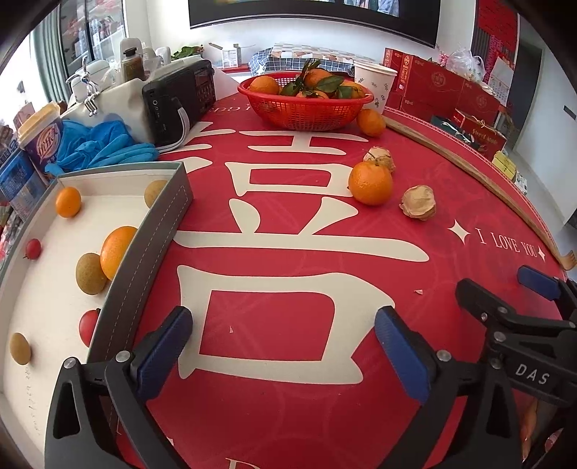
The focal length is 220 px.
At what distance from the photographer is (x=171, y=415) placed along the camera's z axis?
0.079 meters

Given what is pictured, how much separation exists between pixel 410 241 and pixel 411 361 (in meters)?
0.101

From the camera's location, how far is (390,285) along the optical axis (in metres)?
0.124

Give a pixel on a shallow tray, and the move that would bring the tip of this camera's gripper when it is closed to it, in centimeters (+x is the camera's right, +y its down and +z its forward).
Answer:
[170, 213], offset (-7.5, -5.7, 0.3)

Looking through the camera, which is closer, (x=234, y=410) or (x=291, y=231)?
(x=234, y=410)

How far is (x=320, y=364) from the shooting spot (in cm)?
9.9

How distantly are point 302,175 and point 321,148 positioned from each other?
0.055m

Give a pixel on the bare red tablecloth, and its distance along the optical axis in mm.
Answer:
(289, 414), 84 mm

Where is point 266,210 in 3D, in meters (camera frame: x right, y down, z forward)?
(-0.012, -0.026, 0.159)

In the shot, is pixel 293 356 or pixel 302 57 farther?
pixel 302 57

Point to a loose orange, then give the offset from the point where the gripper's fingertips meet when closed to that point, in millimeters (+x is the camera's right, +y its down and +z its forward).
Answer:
[370, 182], offset (63, -80, 14)

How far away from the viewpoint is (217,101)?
321mm

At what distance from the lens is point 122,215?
155mm

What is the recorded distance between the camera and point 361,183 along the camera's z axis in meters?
0.148

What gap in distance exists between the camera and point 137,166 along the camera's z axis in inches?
5.67

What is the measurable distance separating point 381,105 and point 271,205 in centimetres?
28.2

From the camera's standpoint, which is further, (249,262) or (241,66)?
(241,66)

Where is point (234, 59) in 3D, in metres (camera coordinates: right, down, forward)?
(-0.347, -1.347, 1.141)

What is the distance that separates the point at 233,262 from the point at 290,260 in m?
0.035

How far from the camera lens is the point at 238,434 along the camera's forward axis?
7.7 cm
